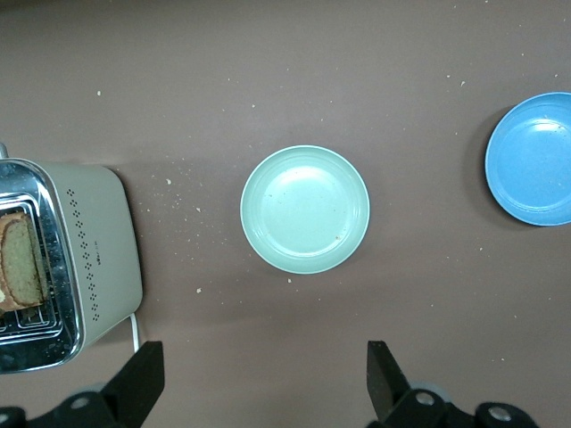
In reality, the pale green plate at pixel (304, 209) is 19.8 centimetres wide.
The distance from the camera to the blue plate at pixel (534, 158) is 52.2 centimetres.
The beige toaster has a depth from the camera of 43.0 centimetres.
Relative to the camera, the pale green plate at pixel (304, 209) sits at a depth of 54.3 centimetres.
